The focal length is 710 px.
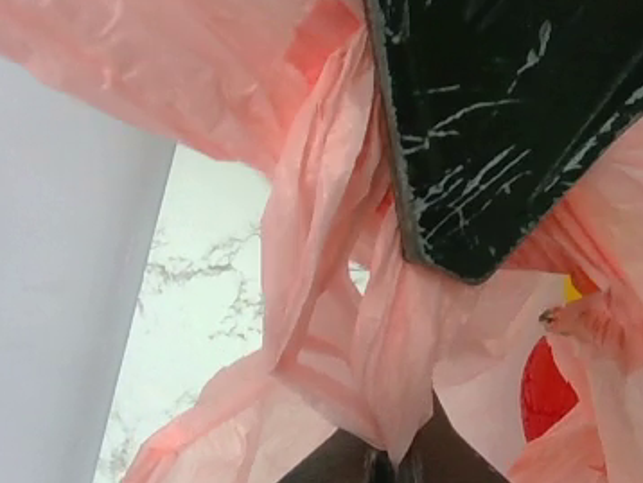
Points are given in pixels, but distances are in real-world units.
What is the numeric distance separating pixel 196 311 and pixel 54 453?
18.6 cm

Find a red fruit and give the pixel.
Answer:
(546, 394)

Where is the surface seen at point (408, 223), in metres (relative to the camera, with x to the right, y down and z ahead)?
(0.011, -0.002, 0.092)

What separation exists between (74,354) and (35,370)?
0.033m

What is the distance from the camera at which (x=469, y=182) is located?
8.7 cm

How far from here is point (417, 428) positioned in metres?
0.106

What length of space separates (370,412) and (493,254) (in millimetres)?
29

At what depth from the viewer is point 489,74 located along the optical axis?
0.078m

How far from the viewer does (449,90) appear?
80mm

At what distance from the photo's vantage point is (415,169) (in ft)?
0.282

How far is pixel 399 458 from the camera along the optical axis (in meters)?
0.095

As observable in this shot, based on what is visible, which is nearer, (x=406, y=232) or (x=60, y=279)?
(x=406, y=232)

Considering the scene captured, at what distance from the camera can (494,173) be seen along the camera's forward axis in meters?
0.087

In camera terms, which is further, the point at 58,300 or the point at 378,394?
the point at 58,300

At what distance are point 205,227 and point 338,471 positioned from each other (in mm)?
472

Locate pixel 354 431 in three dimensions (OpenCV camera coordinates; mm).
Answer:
(5, 28, 103)

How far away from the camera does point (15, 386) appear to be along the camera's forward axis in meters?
0.563

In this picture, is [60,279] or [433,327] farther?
[60,279]
